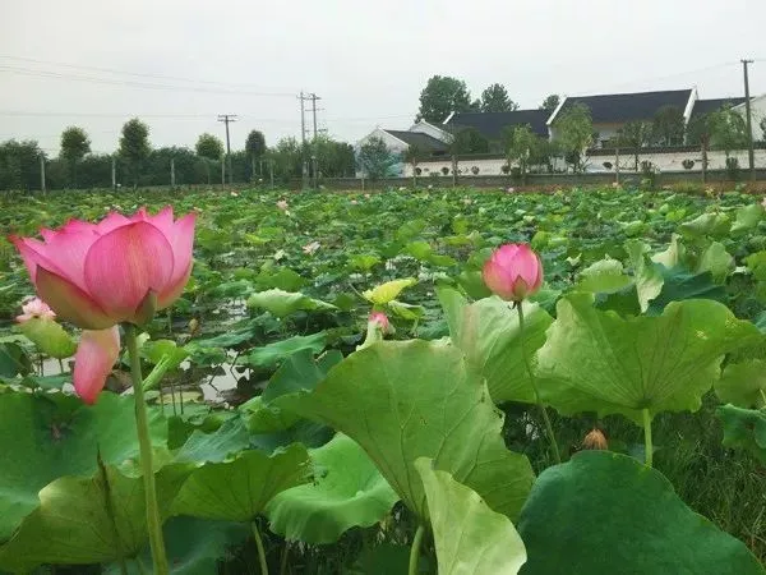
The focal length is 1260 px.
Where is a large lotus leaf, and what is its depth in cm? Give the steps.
Pixel: (419, 419)
Edge pixels: (330, 371), (531, 481)
Size in the image = √((531 − 330)² + (481 − 371)²) = 229 px
Physical size ≈ 44.4 cm
Depth = focal length × physical size ÷ size in the image = 1260 × 44.4 ÷ 229 = 244.3 cm
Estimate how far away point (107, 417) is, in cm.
296.2
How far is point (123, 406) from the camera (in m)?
2.96
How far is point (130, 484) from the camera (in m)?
2.42
